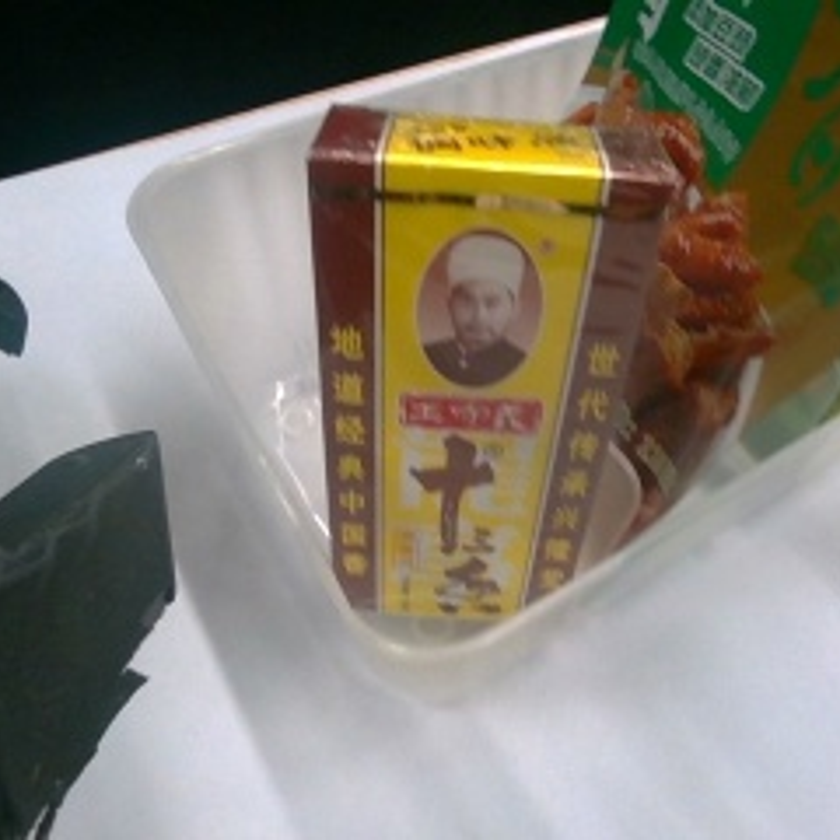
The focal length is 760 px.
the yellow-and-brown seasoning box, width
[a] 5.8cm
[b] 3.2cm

a

